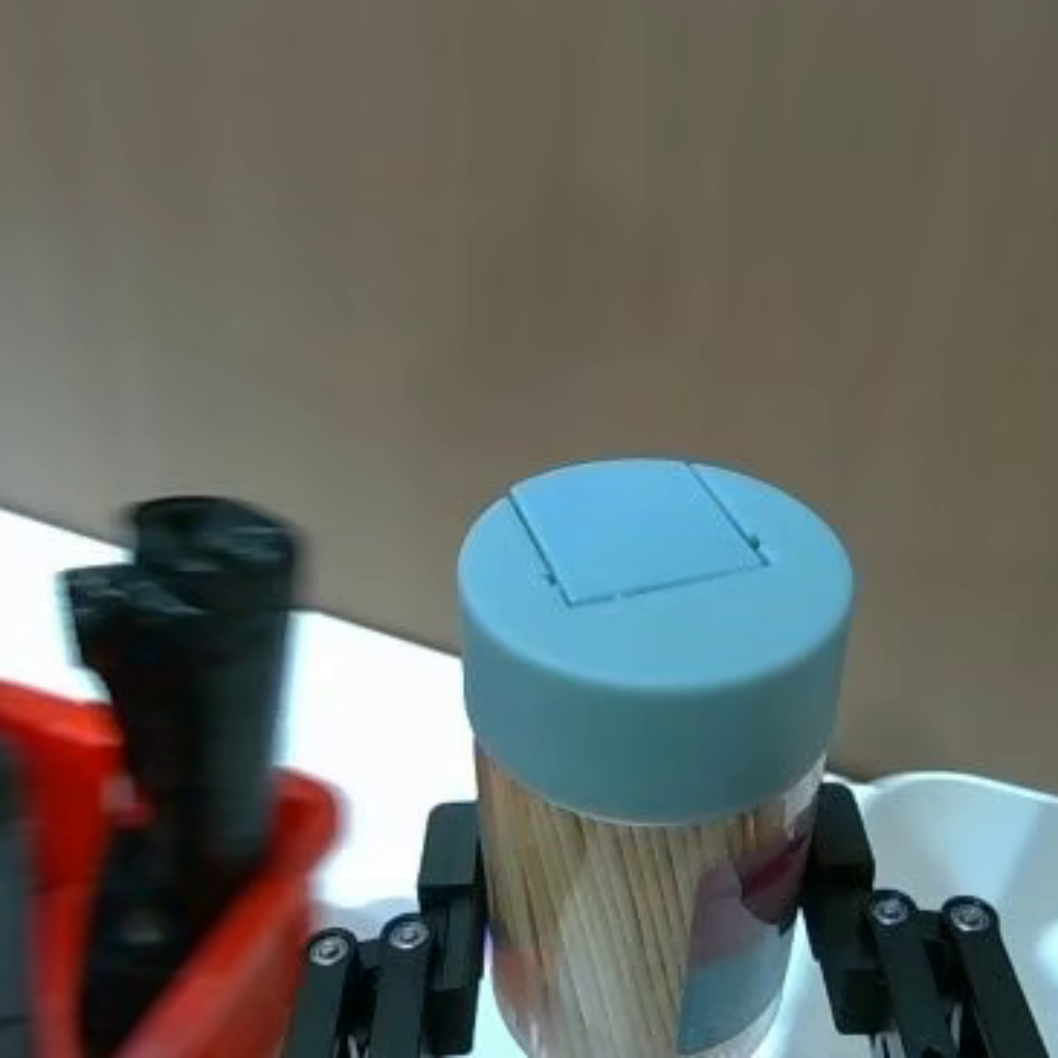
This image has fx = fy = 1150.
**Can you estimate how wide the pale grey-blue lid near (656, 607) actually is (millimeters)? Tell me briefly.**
Side to side, the width of the pale grey-blue lid near (656, 607) is about 41 mm.

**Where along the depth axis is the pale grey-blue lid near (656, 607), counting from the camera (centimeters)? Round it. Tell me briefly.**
In this image, the depth of the pale grey-blue lid near (656, 607) is roughly 12 cm.

